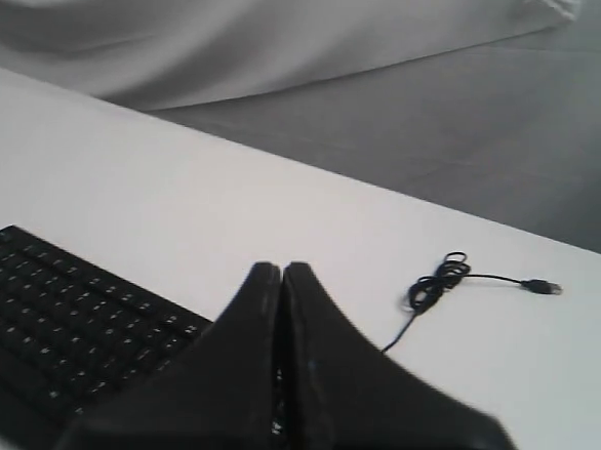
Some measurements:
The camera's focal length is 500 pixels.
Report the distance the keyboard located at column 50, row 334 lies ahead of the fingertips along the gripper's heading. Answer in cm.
21.6 centimeters
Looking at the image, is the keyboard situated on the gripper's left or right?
Left
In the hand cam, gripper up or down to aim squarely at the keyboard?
Down
